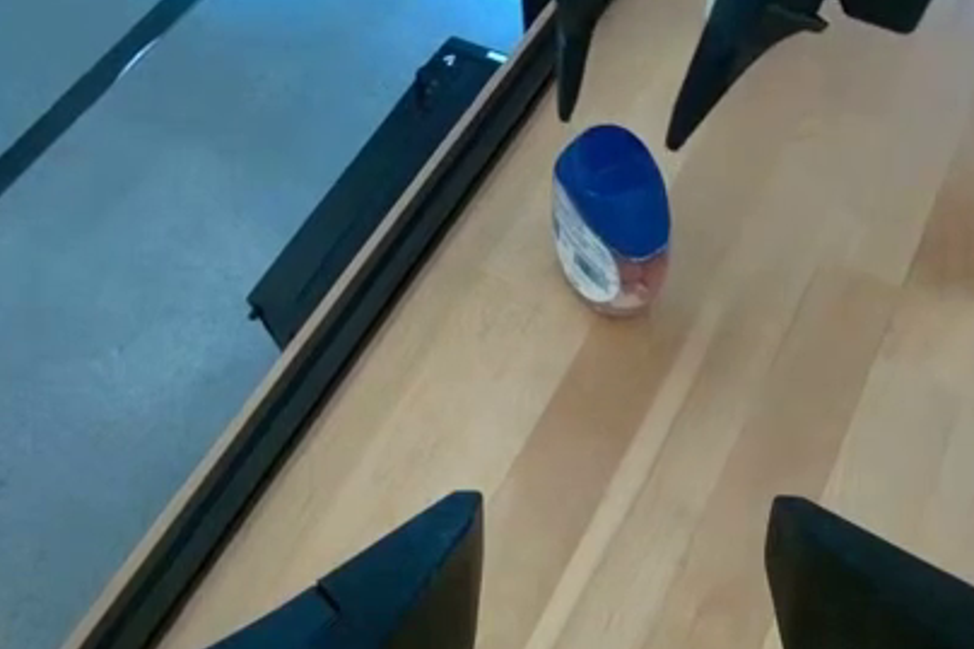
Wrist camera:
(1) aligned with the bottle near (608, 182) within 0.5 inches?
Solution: No
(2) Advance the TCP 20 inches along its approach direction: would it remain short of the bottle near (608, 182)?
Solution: No
